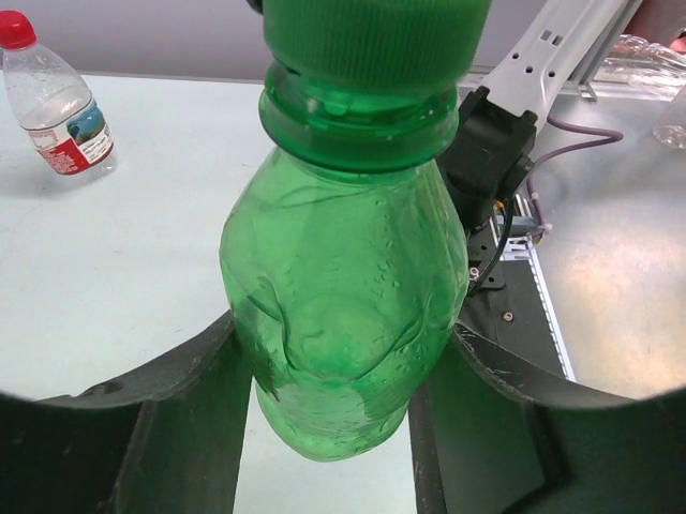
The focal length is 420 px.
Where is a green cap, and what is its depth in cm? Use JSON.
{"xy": [411, 47], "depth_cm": 5.3}
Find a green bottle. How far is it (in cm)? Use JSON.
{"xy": [344, 251], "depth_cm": 7.9}
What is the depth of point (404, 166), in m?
0.070
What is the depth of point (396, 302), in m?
0.086
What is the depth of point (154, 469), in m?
0.067
